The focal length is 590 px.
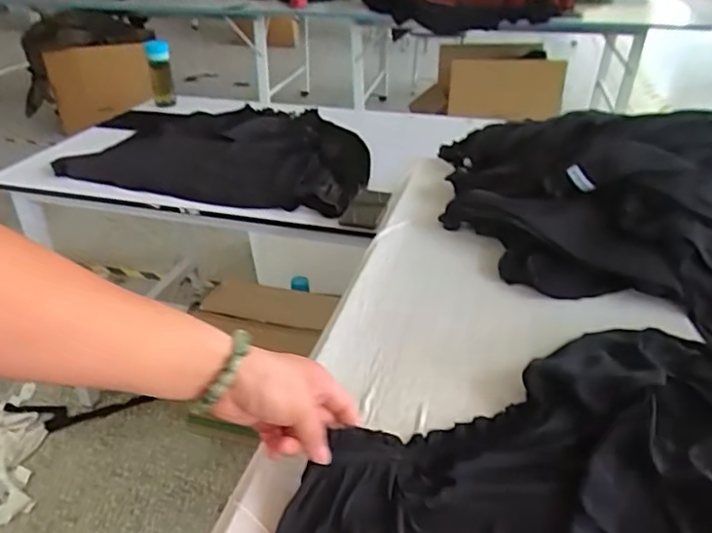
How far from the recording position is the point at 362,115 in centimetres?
195.8

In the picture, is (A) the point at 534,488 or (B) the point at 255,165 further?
(B) the point at 255,165

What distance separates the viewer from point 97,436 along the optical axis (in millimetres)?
1758

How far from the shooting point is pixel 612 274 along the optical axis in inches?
31.54

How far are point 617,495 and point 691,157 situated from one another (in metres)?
0.53

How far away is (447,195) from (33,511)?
54.02 inches

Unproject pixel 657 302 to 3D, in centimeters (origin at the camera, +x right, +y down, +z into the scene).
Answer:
(39.1, 4.7, 76.4)

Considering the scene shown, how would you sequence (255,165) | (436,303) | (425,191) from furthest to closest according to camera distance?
(255,165) → (425,191) → (436,303)

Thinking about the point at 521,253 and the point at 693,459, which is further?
the point at 521,253

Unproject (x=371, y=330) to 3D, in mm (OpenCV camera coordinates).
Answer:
(20, 82, 755)

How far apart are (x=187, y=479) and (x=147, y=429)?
0.25m

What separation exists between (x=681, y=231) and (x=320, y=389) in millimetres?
521

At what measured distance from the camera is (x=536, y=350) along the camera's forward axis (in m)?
0.68

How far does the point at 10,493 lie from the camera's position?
158.9 centimetres

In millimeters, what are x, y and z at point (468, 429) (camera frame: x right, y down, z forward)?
(113, 164, 593)

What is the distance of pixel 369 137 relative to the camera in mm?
2004

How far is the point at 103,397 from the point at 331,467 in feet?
5.35

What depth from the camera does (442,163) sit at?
1120 millimetres

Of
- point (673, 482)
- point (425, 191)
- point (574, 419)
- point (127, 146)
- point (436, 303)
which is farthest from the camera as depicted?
point (127, 146)

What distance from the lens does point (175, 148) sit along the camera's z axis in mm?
1689

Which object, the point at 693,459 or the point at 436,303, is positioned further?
the point at 436,303

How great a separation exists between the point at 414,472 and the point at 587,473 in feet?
0.51

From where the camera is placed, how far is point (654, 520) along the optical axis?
0.49m
